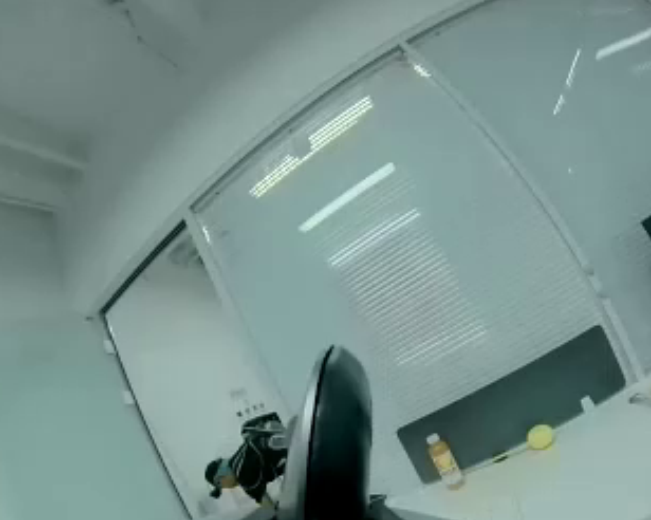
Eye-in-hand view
Estimate the distance from the camera to pixel <58, 421>.
About 1093 mm.
which is nearer, pixel <149, 377> or pixel <618, 379>
Pixel <618, 379>.
depth check: pixel <326, 155> vs pixel <45, 301>, which is farther
Pixel <45, 301>.
What's the depth of pixel <394, 216> in this frame?
About 1184 mm.
I'd like to know the distance between pixel <618, 379> and pixel <381, 220>.
About 974 mm.
i need the depth for pixel <381, 220>
About 1198 mm.
